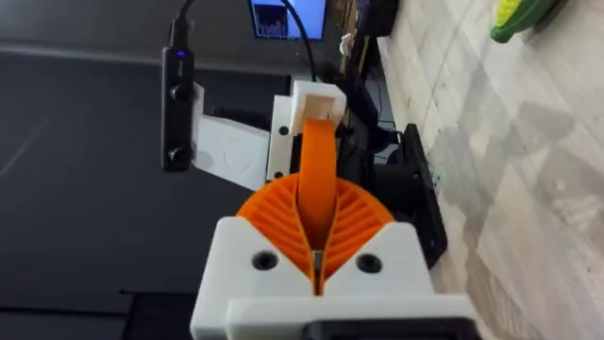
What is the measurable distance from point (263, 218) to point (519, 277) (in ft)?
0.746

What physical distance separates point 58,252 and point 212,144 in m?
2.274

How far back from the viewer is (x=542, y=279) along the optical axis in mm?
237

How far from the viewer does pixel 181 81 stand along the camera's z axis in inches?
12.91

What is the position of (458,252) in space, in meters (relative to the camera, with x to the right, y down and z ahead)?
(0.156, 0.090, 0.353)

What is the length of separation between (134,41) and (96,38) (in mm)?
308

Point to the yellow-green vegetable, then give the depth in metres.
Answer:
(524, 15), 0.241 metres

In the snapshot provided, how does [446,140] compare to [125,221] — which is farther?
[125,221]

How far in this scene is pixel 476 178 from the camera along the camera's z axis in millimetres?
330

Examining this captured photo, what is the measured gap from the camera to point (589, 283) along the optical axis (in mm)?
201

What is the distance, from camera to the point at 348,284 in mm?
103

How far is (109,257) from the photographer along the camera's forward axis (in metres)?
2.050

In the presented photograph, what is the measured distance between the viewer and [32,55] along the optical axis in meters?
2.959

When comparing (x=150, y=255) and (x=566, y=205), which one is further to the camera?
(x=150, y=255)

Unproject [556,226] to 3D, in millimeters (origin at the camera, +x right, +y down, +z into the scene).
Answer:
(166, 41, 228)

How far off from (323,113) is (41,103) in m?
3.235

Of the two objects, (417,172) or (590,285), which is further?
(417,172)

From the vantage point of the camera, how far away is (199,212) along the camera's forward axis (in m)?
2.246
